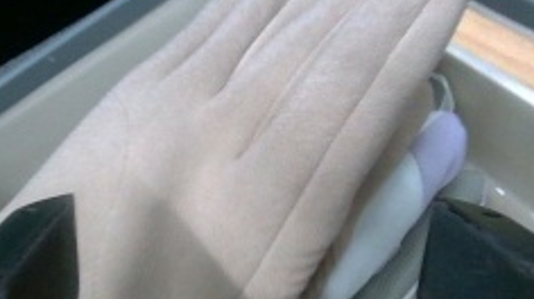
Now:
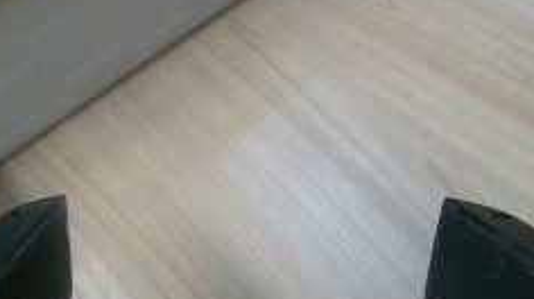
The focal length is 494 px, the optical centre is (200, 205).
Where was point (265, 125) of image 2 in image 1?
out of view
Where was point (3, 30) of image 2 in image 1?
out of view
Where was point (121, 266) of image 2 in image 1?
out of view
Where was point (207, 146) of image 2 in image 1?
out of view
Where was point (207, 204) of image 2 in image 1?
out of view
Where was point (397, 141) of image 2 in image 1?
out of view
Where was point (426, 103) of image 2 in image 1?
out of view
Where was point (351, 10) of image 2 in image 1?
out of view
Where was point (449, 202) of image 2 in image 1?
on the gripper
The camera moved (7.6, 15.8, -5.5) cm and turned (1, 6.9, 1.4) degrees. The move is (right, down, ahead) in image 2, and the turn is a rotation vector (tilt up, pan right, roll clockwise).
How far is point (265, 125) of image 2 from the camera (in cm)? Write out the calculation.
Same point in image 1: out of view, so can't triangulate
Estimated depth ≈ 20.5 cm
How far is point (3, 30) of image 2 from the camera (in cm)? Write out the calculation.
Same point in image 1: out of view, so can't triangulate
Estimated depth ≈ 17.3 cm
